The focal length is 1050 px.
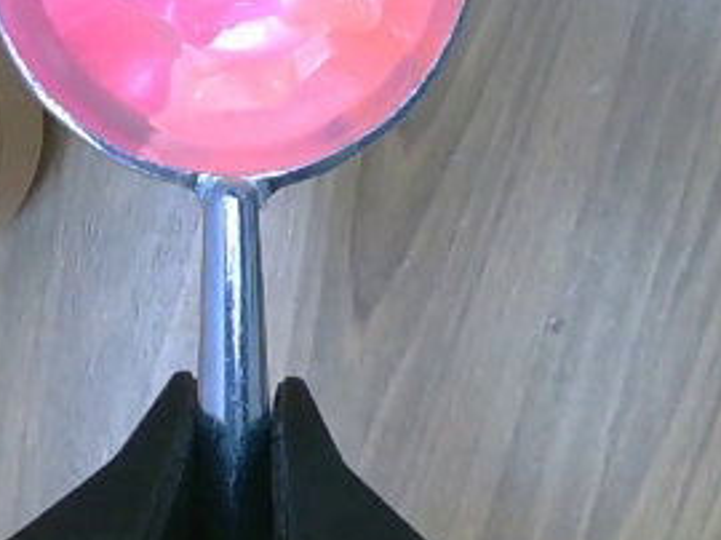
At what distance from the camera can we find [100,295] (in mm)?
263

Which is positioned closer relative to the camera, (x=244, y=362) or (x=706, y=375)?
(x=244, y=362)

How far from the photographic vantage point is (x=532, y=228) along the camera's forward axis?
0.258 meters

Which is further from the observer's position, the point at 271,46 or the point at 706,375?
the point at 706,375

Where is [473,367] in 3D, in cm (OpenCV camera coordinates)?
(2.8, 2.4, 26.6)

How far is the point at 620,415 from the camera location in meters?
0.269

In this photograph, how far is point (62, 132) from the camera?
0.254 m

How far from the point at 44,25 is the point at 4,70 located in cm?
10.8

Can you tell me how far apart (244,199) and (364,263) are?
0.434ft

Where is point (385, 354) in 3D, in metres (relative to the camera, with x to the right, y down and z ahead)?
(0.006, 0.021, 0.266)

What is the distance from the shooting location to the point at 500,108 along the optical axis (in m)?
0.252

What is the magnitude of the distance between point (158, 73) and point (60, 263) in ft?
0.483

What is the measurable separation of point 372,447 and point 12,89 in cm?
12.5

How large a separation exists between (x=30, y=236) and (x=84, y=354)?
33 millimetres

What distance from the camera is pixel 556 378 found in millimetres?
267

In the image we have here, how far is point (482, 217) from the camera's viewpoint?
0.845ft

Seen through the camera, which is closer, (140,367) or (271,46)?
(271,46)

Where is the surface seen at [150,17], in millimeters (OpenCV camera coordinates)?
(-25, -30, 124)

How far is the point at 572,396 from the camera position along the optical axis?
0.268 meters

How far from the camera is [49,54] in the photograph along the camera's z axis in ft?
0.403
